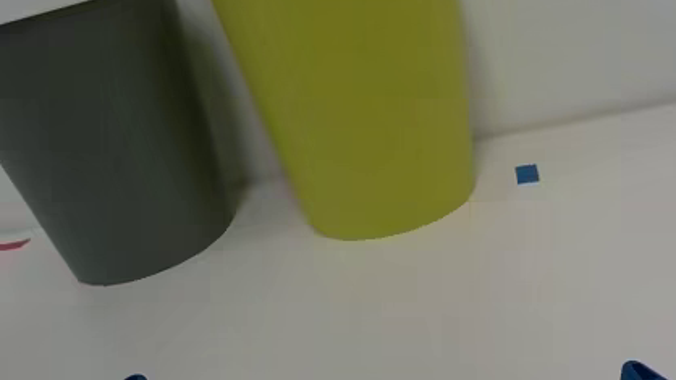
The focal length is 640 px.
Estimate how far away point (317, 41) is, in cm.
42.6
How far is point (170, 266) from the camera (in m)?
0.550
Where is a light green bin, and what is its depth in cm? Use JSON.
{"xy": [366, 80], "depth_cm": 44.4}
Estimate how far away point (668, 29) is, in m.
0.593
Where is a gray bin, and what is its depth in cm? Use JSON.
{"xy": [112, 128], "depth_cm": 48.5}
